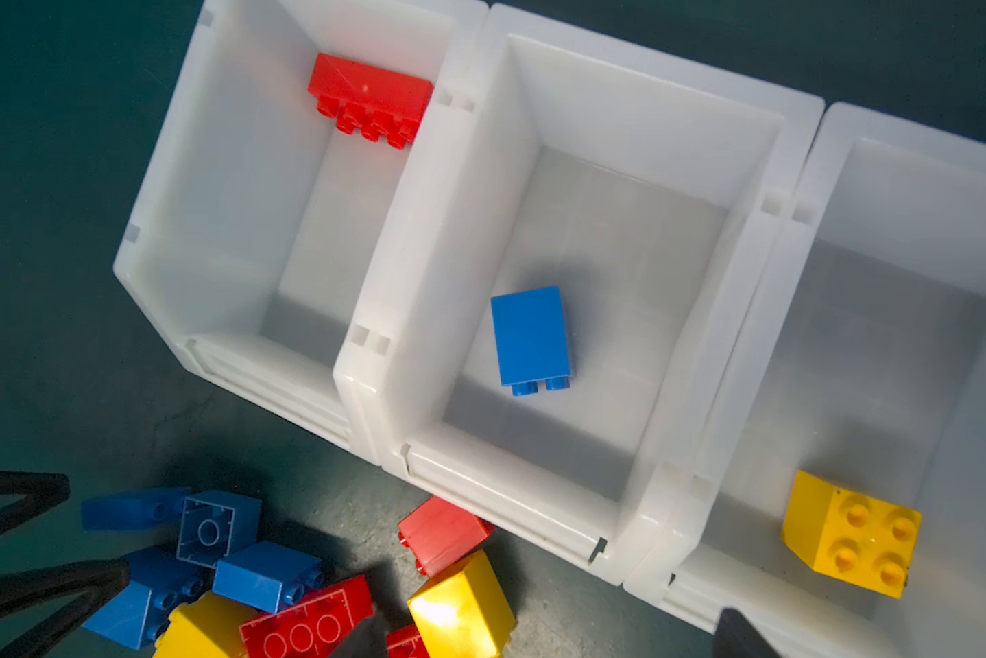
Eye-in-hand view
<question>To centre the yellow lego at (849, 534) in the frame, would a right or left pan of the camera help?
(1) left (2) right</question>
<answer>2</answer>
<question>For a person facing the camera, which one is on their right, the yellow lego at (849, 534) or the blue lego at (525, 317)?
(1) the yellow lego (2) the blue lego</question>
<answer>2</answer>
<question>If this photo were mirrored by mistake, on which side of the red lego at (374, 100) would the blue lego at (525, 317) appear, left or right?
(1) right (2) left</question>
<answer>2</answer>
